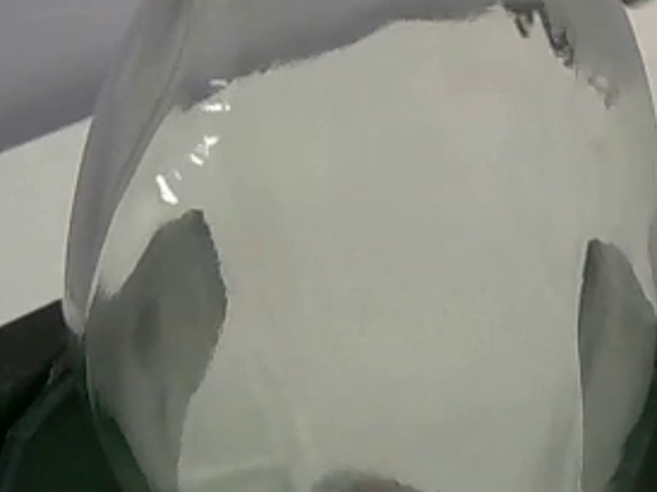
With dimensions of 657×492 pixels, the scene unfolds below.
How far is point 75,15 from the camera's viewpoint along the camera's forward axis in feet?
2.33

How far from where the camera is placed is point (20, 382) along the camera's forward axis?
8.9 centimetres

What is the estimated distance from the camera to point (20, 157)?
28.31 inches

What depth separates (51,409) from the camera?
0.09 meters

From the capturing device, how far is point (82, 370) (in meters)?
0.10

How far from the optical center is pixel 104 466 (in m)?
0.10

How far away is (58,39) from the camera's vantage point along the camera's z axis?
0.72 metres
